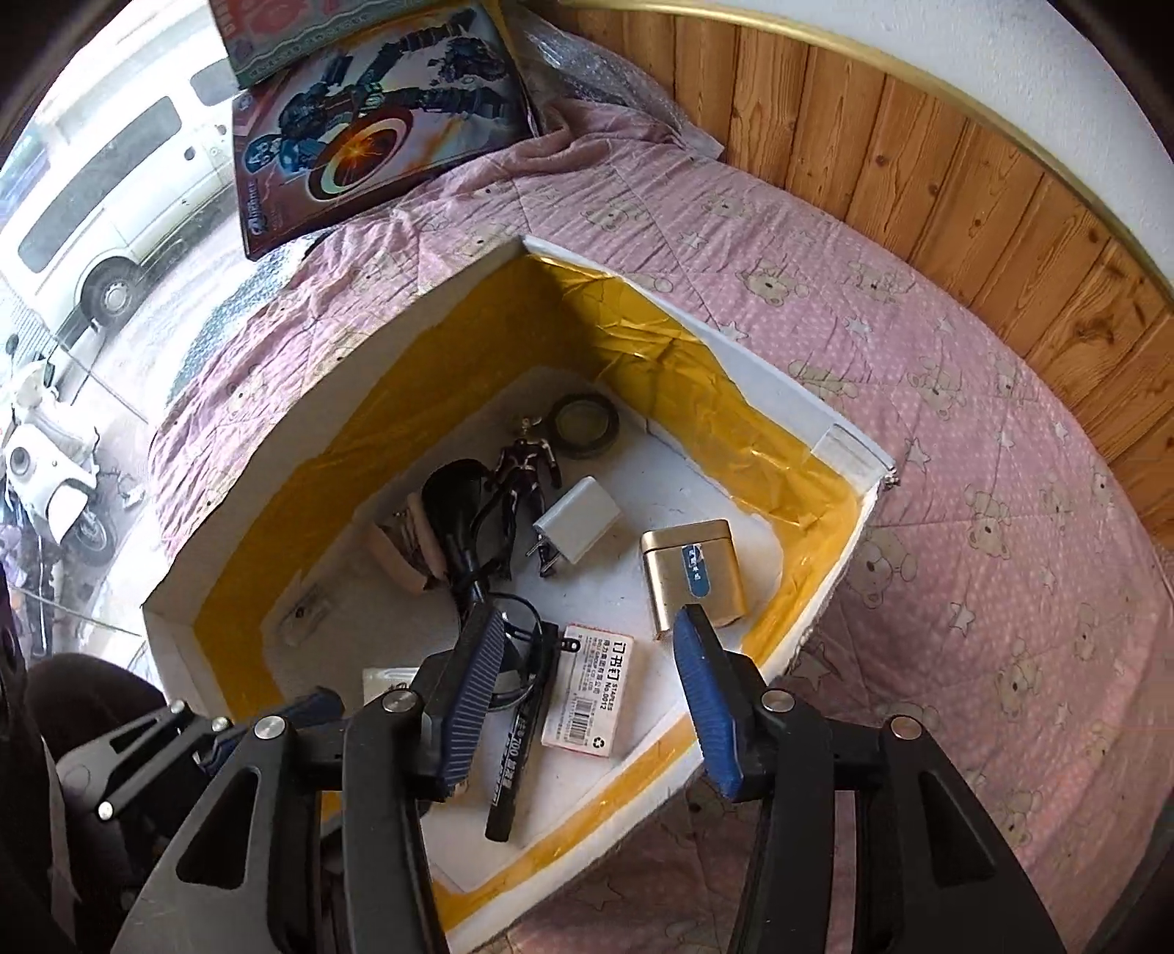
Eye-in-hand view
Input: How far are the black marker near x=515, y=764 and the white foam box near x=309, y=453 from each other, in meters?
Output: About 0.199 meters
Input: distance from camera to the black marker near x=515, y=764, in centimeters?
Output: About 21.0 centimeters
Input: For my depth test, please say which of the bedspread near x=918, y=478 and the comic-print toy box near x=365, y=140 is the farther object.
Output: The comic-print toy box
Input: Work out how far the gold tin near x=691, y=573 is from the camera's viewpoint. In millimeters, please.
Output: About 212 millimeters
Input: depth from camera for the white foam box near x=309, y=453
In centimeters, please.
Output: About 20.6 centimeters
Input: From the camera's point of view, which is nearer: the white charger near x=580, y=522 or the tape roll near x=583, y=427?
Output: The white charger
